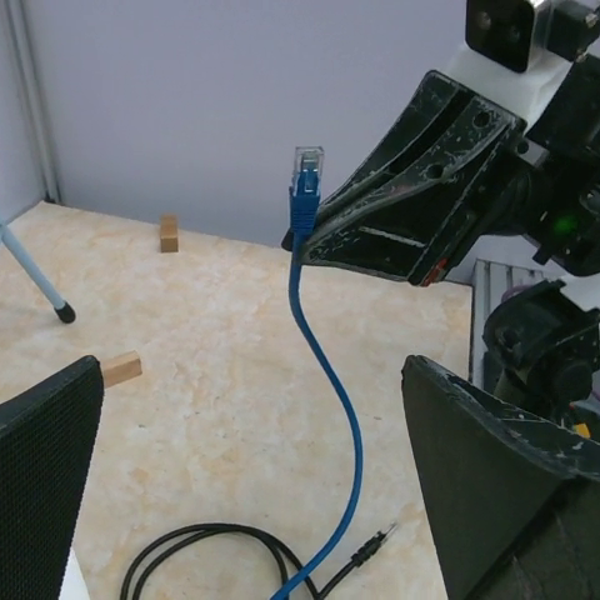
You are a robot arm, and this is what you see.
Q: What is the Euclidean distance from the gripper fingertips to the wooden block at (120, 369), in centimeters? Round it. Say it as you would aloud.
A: Forty-five centimetres.
